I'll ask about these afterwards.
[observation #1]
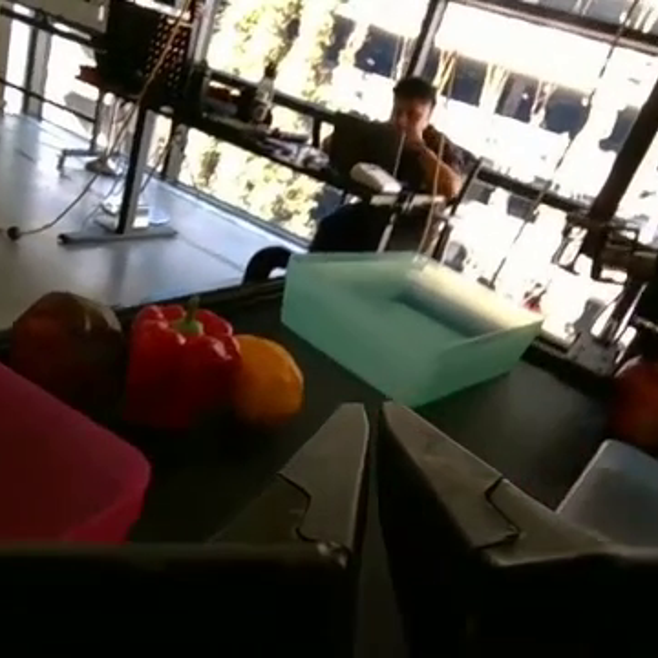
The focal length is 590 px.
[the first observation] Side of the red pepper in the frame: left.
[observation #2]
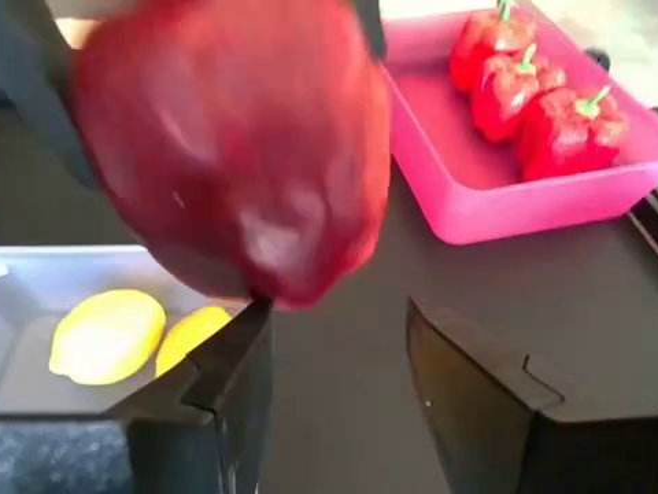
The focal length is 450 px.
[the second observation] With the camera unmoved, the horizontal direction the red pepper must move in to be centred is left.
